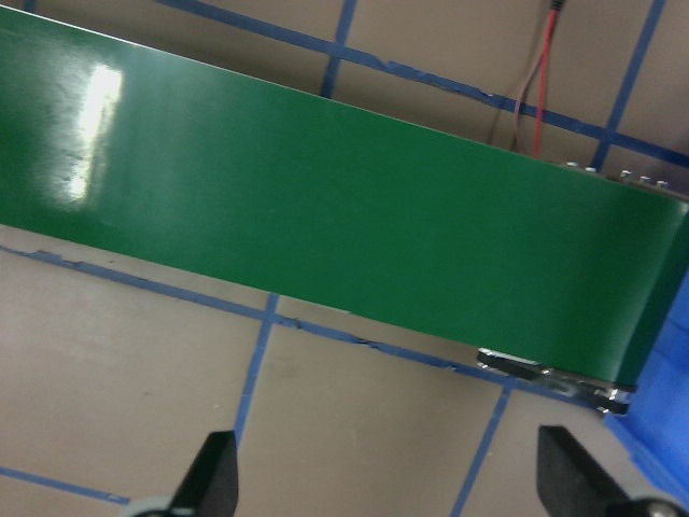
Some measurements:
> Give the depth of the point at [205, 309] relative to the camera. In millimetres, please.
460 millimetres
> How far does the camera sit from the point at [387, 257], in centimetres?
37.4 centimetres
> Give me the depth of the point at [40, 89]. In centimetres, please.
34.3 centimetres
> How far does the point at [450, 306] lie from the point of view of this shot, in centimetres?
38.4 centimetres
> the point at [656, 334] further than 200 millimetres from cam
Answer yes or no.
Yes
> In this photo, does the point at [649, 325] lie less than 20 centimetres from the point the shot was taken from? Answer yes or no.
No
